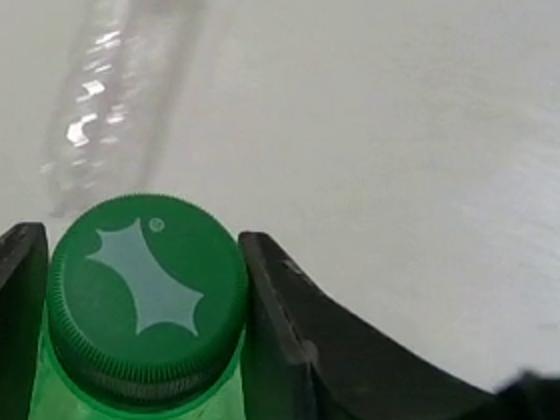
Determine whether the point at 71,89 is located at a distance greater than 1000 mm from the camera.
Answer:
No.
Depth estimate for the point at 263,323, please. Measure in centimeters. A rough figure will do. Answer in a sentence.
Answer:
Along the camera's viewing axis, the point at 263,323 is 11 cm out.
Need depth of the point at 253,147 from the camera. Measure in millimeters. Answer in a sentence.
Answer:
Measured from the camera, the point at 253,147 is 492 mm away.
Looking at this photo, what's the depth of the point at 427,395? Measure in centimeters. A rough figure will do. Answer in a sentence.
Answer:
The distance between the lens and the point at 427,395 is 8 cm.
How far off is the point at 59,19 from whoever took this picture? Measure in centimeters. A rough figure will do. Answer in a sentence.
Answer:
From where the picture was taken, the point at 59,19 is about 61 cm away.
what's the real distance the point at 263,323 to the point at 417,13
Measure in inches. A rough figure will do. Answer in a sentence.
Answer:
A straight line from the point at 263,323 to the point at 417,13 would be 15 in long.
